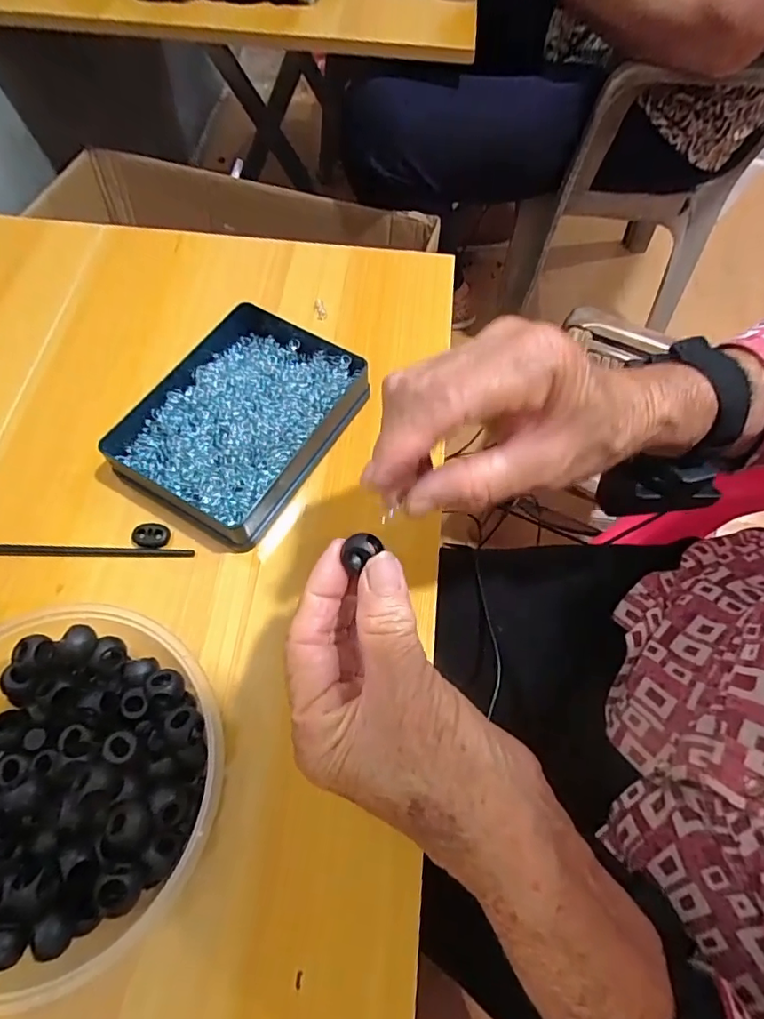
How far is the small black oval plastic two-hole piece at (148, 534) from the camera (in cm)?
32.3
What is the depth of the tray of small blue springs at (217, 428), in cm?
34.9
